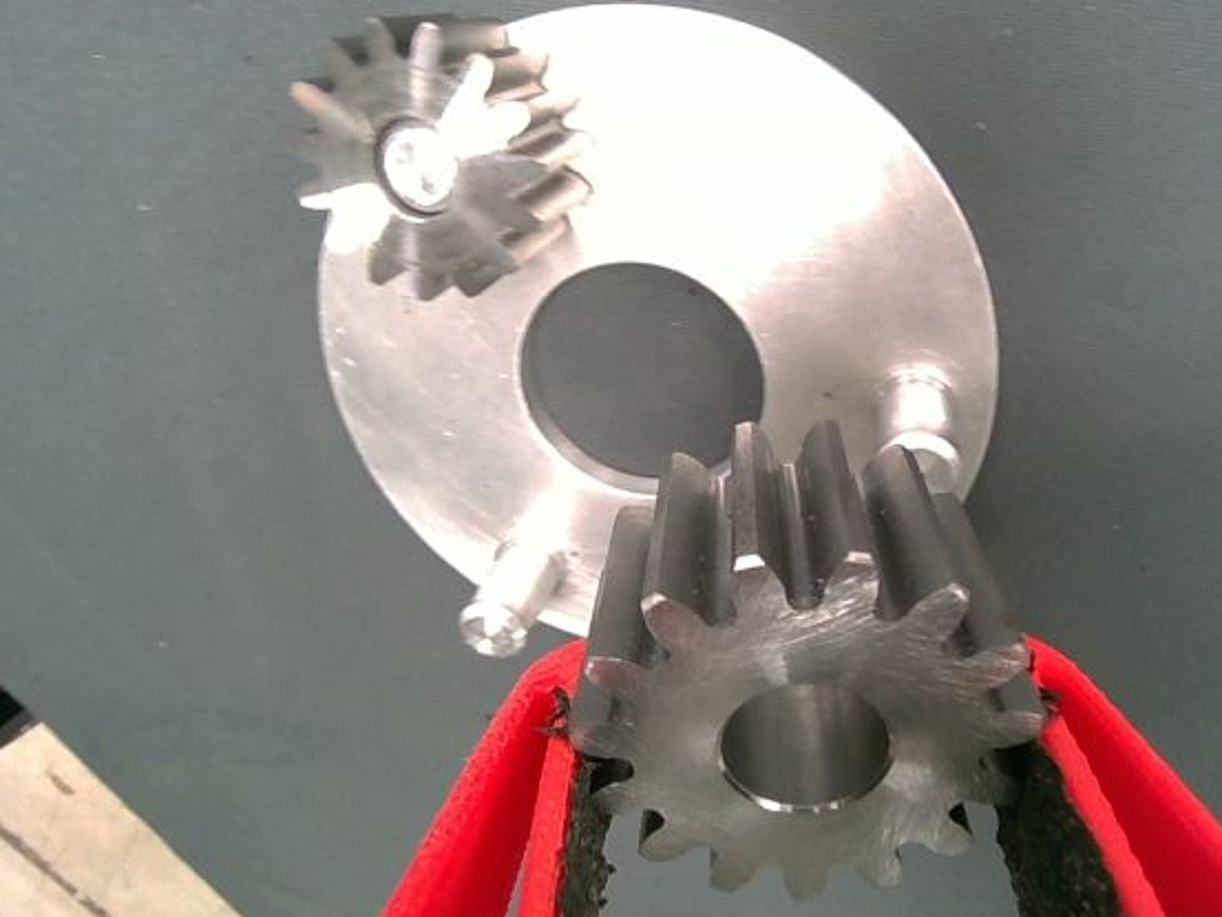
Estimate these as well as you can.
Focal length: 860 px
**Judging by the image, how wide do you think the gear at (807, 681) is?**
3.8 centimetres.

